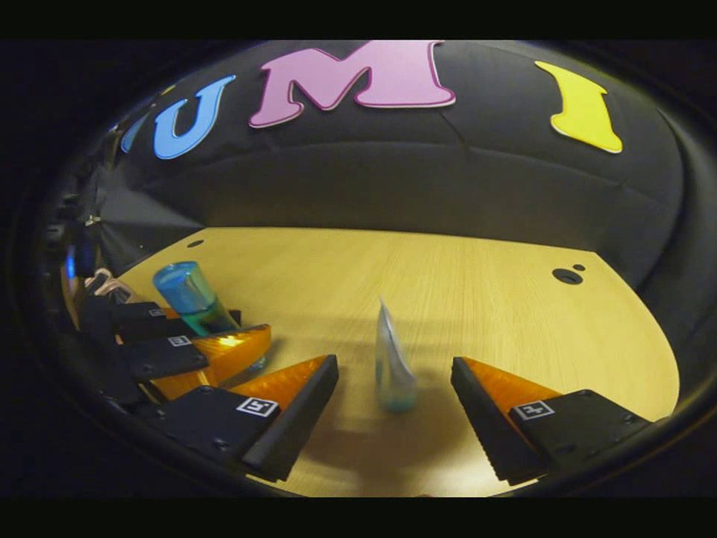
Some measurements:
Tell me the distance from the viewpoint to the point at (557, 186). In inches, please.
about 11.1 in
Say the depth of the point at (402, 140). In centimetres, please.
about 34.8 cm
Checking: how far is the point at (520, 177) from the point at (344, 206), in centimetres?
about 38.2 cm
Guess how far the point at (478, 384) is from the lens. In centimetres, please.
about 9.2 cm
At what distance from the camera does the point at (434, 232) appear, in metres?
about 0.462 m
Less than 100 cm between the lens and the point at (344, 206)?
yes
